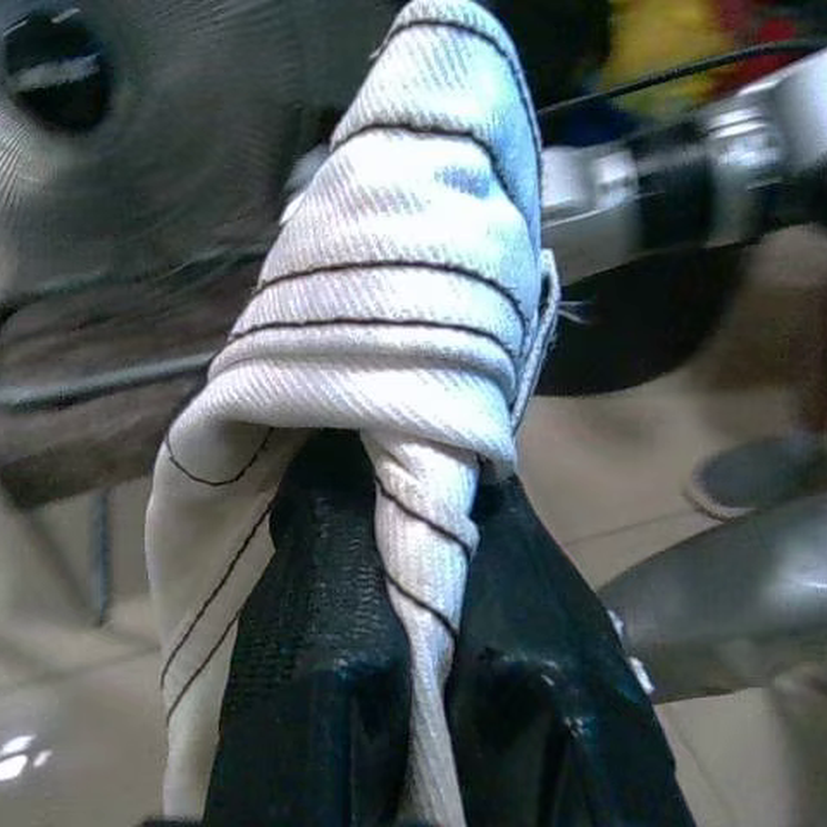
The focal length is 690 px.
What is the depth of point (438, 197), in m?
0.071
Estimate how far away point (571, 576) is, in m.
0.067
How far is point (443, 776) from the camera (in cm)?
6.1
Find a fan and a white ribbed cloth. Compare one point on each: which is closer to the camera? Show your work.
Fan: pixel (33, 142), depth ≈ 66.0 cm
White ribbed cloth: pixel (397, 317), depth ≈ 6.6 cm
Compare the depths: 6.6 < 66.0
Closer to the camera: white ribbed cloth
